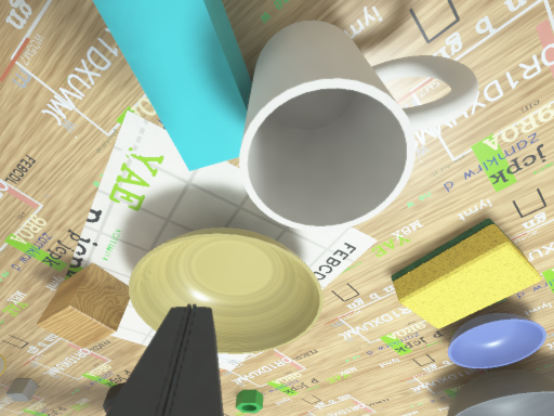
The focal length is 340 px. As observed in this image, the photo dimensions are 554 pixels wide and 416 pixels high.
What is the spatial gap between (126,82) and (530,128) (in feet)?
0.85

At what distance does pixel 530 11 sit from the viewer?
7.21 inches

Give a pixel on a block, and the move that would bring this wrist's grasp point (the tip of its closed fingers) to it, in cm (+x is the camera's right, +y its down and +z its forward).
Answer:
(186, 72), offset (-1.3, -10.6, 3.6)

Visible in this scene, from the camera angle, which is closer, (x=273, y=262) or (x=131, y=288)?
(x=131, y=288)

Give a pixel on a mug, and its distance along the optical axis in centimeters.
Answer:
(335, 131), 20.8 centimeters

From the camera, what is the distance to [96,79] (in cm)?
20.7

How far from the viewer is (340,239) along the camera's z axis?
287 millimetres

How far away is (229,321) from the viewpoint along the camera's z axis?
331 millimetres

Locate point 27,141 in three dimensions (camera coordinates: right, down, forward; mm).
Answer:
(-170, -45, 232)

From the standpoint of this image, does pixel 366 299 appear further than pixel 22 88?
Yes

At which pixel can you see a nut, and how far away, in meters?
(249,401), 0.448 meters

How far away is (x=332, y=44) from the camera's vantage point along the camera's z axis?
14.5 centimetres

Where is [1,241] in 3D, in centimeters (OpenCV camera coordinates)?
(-23.5, 2.8, 29.1)

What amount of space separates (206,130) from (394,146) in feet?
0.32

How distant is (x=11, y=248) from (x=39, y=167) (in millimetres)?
102

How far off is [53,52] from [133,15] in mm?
83

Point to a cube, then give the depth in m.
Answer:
(87, 307), 0.282 m

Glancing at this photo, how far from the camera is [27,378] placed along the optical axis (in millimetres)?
441

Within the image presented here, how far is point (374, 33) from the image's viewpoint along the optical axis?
0.19m

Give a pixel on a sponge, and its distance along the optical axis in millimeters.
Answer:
[464,275], 270 millimeters

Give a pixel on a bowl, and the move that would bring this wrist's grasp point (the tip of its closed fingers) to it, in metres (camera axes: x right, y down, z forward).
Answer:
[232,284], offset (-0.011, 0.030, 0.191)

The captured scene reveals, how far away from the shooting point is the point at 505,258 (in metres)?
0.26

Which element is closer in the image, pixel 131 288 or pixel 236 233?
pixel 236 233
